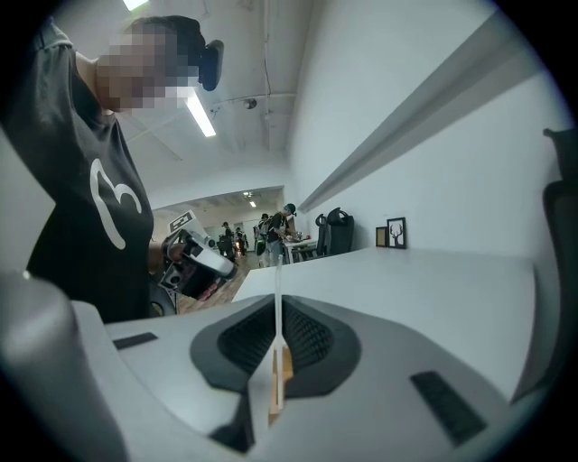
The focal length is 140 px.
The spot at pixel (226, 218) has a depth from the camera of 162 inches.
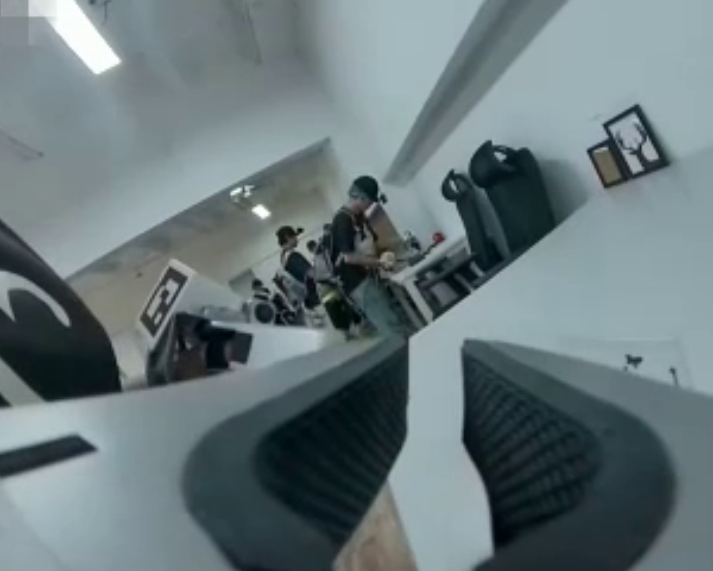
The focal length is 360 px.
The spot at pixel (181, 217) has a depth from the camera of 116 inches.
